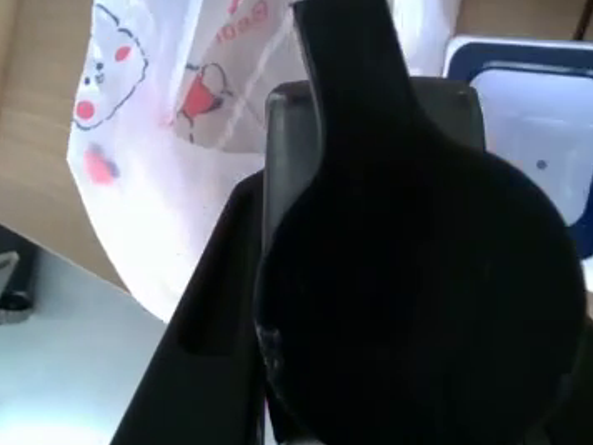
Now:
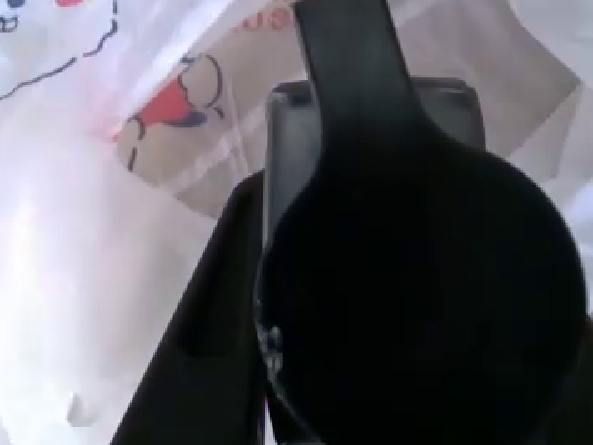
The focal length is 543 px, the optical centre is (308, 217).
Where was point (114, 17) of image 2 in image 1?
[144, 57]
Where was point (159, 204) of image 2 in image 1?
[213, 157]
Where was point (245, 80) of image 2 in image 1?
[236, 71]
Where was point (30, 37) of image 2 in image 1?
[111, 82]
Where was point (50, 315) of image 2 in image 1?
[172, 231]
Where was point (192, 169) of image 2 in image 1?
[226, 131]
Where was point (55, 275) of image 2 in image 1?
[168, 210]
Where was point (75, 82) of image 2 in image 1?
[140, 99]
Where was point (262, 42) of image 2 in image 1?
[237, 43]
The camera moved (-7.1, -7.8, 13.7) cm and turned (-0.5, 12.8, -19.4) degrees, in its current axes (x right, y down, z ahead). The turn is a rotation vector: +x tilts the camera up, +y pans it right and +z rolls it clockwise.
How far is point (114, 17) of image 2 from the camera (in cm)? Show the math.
Same point in image 1: (144, 57)
Lens distortion: small
Corrected for the turn = (144, 57) rotated by (0.5, -12.8, 19.4) degrees = (74, -33)
Disparity in y = -33 - 17 = -50 px
Pixels from centre = -33 - 217 = -250 px
Depth = (focal length × move down - pixels from centre × move ahead) / disparity = (543 × (-7.8) - (-250) × 13.7) / (-50) = (-4235.4 - (-3425)) / (-50) = -810.4 / (-50) = 16.2 cm
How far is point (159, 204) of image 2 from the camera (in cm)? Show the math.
Same point in image 1: (213, 157)
Lens distortion: small
Corrected for the turn = (213, 157) rotated by (0.5, -12.8, 19.4) degrees = (112, 97)
Disparity in y = 97 - 204 = -107 px
Pixels from centre = 97 - 217 = -120 px
Depth = (focal length × move down - pixels from centre × move ahead) / disparity = (543 × (-7.8) - (-120) × 13.7) / (-107) = (-4235.4 - (-1644)) / (-107) = -2591.4 / (-107) = 24.2 cm
